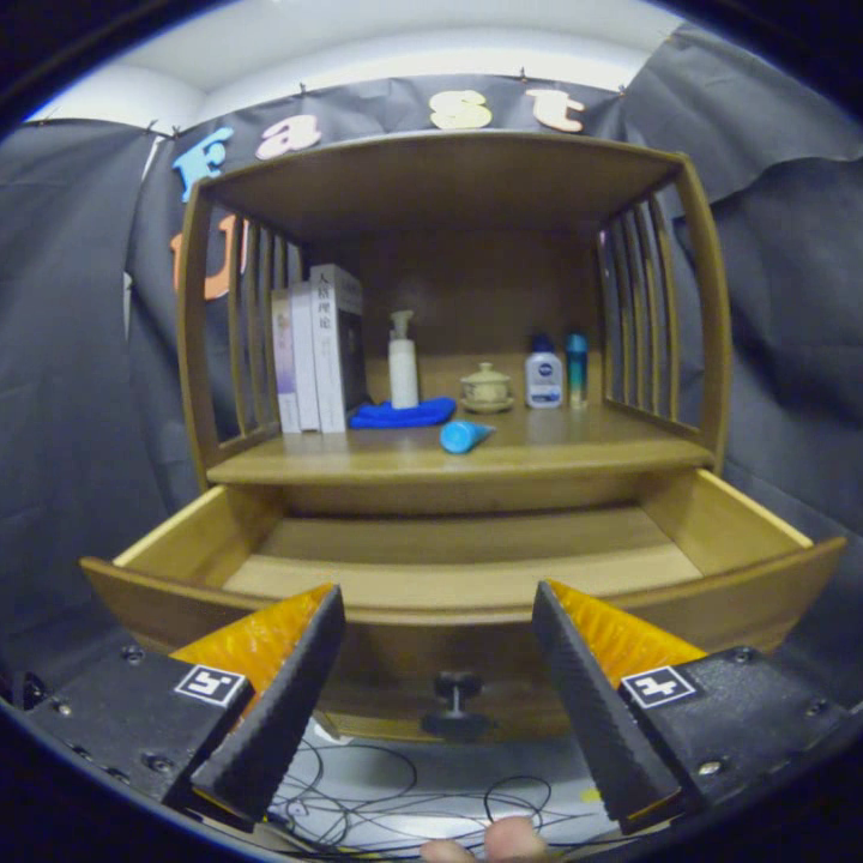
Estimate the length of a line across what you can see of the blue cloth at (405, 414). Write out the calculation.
Real size ≈ 15.8 cm
Edges: (347, 419), (455, 410)
Size in pixels = √((455 - 347)² + (419 - 410)²) = 108 px
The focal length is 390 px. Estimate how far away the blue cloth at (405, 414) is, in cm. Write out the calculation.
Distance from the camera = focal length · real size / size in pixels = 390 · 15.8 / 108 = 57.1 cm
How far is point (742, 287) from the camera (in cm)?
59.7
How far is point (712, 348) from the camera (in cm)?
30.3
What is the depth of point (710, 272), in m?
0.281
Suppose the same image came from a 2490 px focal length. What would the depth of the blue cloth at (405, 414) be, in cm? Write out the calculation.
Distance from the camera = focal length · real size / size in pixels = 2490 · 15.8 / 108 = 364.3 cm
